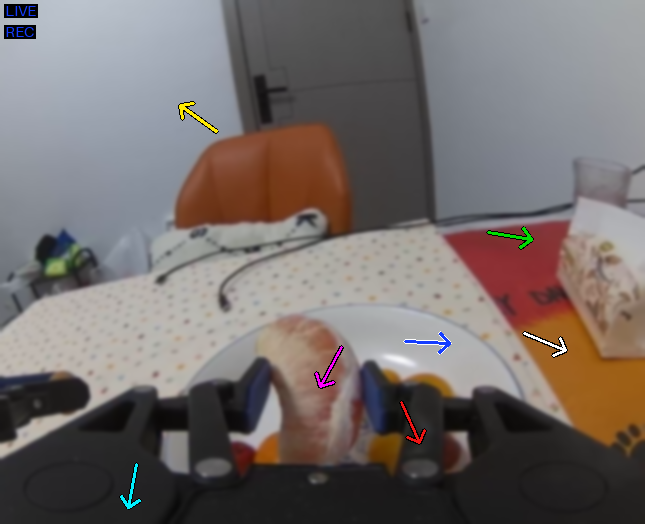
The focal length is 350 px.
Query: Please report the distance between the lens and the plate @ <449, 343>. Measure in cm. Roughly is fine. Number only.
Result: 22
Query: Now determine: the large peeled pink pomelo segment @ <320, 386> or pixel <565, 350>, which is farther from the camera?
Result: pixel <565, 350>
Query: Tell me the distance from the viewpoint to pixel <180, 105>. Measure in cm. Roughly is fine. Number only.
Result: 148
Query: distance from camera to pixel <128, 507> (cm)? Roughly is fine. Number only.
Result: 4
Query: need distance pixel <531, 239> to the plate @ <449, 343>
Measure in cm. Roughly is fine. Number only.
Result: 30
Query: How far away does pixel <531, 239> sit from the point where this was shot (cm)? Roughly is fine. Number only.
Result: 42
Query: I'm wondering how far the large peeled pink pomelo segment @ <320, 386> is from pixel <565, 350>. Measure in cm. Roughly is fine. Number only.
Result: 23
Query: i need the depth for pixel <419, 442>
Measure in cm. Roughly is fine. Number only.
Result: 6
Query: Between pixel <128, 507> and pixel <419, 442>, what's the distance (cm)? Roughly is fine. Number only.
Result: 6
